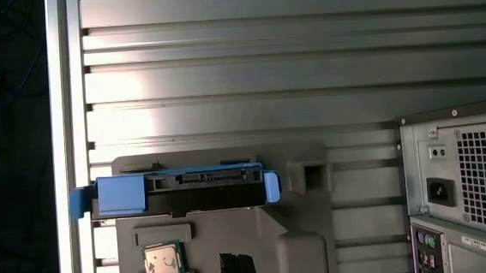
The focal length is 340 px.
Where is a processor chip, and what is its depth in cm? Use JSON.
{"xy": [163, 258], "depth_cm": 32.5}
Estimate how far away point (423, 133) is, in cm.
32.9
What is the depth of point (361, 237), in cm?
35.0
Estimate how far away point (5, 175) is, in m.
1.148
